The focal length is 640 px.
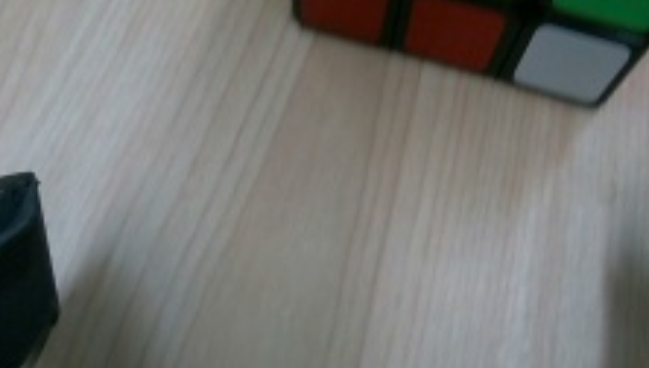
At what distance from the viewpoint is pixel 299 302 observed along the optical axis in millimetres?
95

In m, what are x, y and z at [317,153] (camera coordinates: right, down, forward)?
(-0.001, -0.005, 0.106)

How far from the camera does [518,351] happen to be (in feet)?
0.30

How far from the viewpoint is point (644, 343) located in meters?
0.09

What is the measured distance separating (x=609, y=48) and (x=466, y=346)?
0.05 metres

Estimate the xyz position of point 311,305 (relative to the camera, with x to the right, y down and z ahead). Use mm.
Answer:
(-2, 18, 95)

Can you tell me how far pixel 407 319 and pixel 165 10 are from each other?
71 millimetres

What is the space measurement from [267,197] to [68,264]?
3.3 cm

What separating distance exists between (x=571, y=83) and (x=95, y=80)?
8.2cm

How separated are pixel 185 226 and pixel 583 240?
0.06 m

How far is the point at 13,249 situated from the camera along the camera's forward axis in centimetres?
7.2

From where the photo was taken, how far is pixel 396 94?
111 millimetres

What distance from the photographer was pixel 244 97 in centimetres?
11.1

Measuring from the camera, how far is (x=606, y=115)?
110mm

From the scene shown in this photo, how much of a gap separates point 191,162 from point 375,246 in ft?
0.11

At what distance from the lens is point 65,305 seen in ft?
0.31

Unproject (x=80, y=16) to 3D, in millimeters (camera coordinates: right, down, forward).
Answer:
(-45, -31, 118)

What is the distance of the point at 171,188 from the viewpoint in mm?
103
